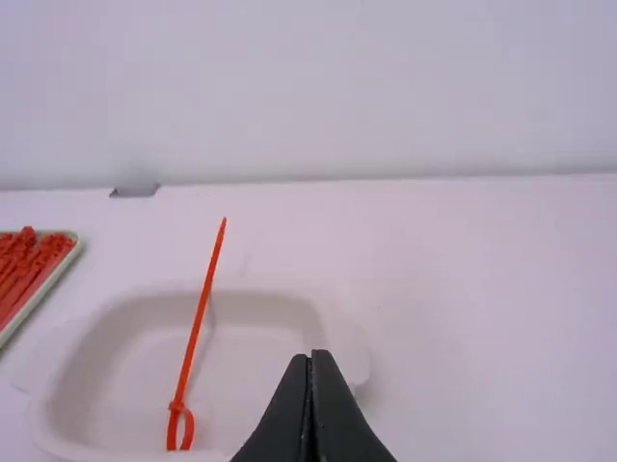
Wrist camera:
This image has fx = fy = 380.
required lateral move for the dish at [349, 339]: right
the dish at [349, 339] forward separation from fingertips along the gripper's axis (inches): 5.9
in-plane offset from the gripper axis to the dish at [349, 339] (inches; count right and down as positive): (1.1, 4.7)
